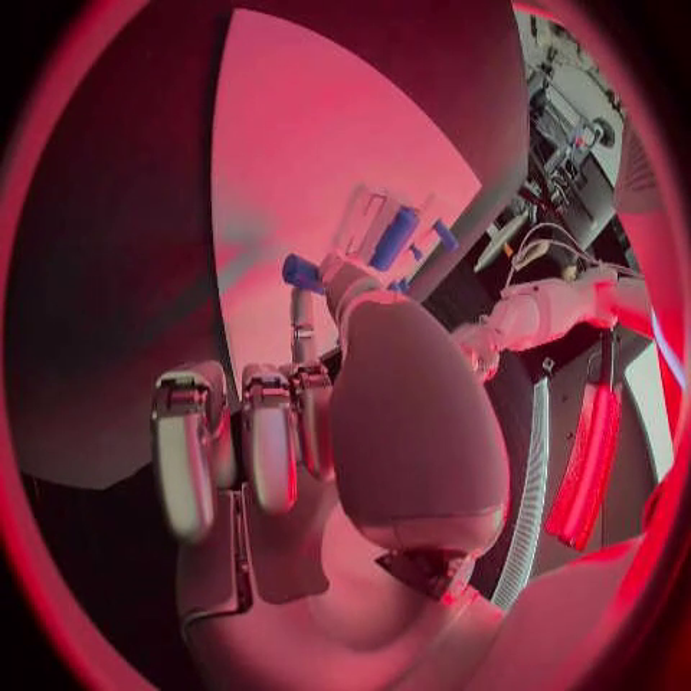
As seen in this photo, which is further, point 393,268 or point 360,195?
point 393,268

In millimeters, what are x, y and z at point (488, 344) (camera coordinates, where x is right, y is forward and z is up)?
(279, 308, -1)

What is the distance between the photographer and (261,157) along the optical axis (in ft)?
0.27

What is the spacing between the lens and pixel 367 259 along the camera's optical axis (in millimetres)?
198

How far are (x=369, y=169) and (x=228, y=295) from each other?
0.453ft

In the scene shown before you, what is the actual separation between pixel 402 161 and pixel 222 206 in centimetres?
14.5

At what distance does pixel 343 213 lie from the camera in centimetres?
15.1

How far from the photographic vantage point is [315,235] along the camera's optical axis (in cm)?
15.3

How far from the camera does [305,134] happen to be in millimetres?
85

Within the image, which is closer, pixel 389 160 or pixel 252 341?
pixel 389 160

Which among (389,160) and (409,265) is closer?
(389,160)

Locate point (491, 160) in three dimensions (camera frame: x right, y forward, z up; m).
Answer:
(0.237, 0.199, 0.233)

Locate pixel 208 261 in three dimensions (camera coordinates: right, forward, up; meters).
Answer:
(-0.091, 0.109, 0.045)

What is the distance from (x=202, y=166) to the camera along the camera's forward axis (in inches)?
2.60

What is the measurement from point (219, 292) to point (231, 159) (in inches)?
3.23

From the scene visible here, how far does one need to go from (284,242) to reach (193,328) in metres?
0.10

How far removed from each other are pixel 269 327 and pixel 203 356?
0.08 metres

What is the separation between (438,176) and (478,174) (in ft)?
0.42

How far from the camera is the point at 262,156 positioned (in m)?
0.08

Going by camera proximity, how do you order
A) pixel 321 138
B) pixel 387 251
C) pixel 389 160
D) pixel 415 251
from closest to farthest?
pixel 321 138 → pixel 389 160 → pixel 387 251 → pixel 415 251

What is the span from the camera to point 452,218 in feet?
0.93

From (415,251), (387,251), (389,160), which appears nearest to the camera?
(389,160)

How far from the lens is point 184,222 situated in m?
0.08
